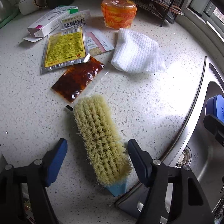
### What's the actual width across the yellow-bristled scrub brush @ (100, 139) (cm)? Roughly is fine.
about 3 cm

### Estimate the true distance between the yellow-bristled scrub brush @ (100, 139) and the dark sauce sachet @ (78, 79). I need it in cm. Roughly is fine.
about 8 cm

